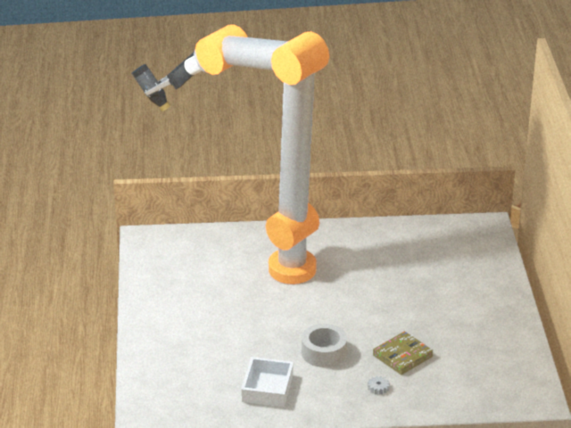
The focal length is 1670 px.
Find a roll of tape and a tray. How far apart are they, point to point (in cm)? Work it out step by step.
Roll of tape: pixel (321, 353), depth ≈ 402.8 cm
Tray: pixel (267, 382), depth ≈ 400.2 cm
Difference across the image ≈ 14.7 cm
Depth difference = 402.8 - 400.2 = 2.6 cm
Total distance = √(difference across the image² + depth difference²) = √(14.7² + 2.6²) = 14.9 cm
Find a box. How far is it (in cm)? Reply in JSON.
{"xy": [402, 352], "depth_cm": 406.5}
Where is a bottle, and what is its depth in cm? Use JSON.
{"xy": [149, 84], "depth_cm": 441.0}
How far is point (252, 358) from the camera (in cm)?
401.8
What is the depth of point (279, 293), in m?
4.296
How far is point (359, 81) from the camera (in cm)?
650.1
